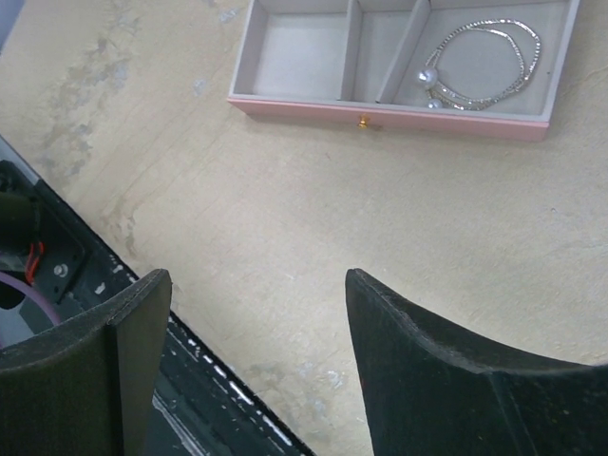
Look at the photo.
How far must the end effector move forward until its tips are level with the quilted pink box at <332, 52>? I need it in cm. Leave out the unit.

22.9

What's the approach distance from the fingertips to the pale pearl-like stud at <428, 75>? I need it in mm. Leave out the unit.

173

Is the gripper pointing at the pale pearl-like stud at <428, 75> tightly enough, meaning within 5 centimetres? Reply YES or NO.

NO

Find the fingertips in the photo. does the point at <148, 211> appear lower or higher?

higher

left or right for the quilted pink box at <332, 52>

right

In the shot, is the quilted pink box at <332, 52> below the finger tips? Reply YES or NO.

NO

